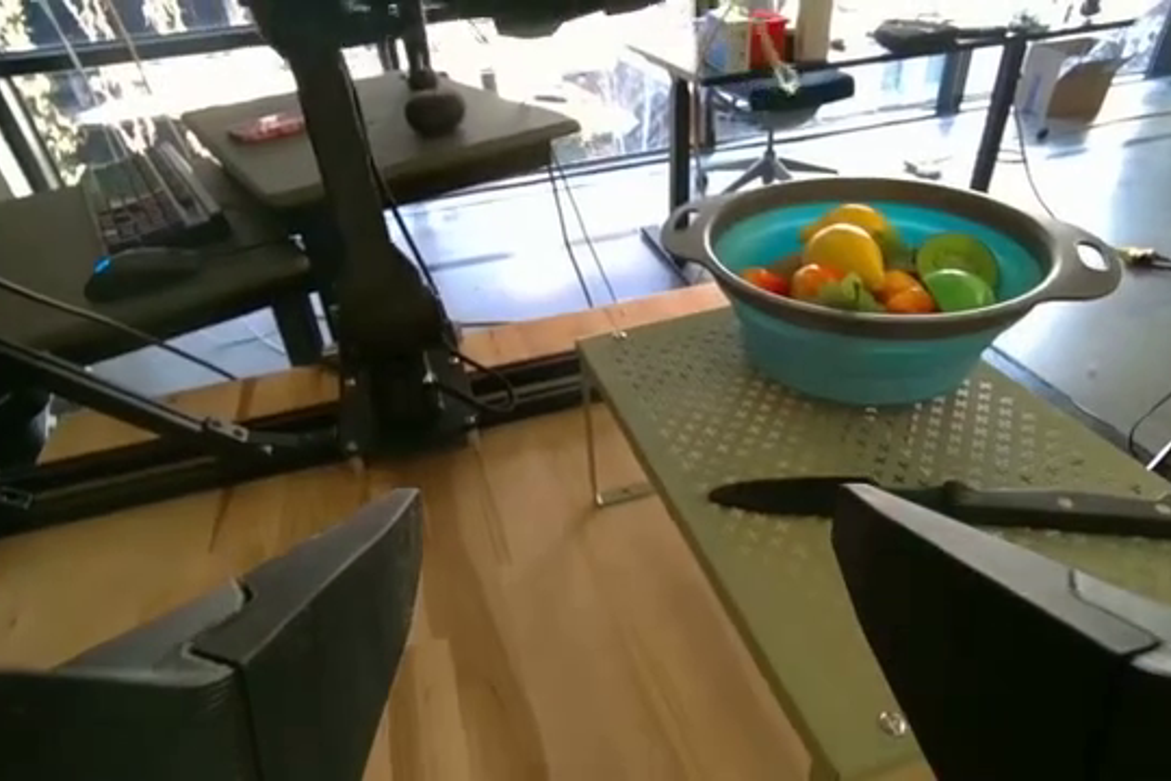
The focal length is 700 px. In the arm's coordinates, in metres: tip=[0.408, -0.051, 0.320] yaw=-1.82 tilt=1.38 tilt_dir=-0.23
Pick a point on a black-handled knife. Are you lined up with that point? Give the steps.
Black-handled knife: pixel (974, 504)
Spot straight below the gripper: below the image
Error right in the image ≈ 0.160 m
Error up in the image ≈ 0.169 m
Image right, in the arm's axes = (cos(yaw), sin(yaw)) = (cos(-1.82), sin(-1.82)) = (-0.247, -0.969)
Image up, in the arm's axes = (-sin(yaw), cos(yaw)) = (0.969, -0.247)
Move = error right × image right + error up × image up = 0.160 × (-0.247, -0.969) + 0.169 × (0.969, -0.247) = (0.124, -0.197) m
Target = tip + move = (0.408, -0.051) + (0.124, -0.197) = (0.532, -0.248) m
Length of the move = √(0.124² + (-0.197)²) = 0.233 m
Lined up (within 0.02 m)? 0.233 ≥ 0.02, so no
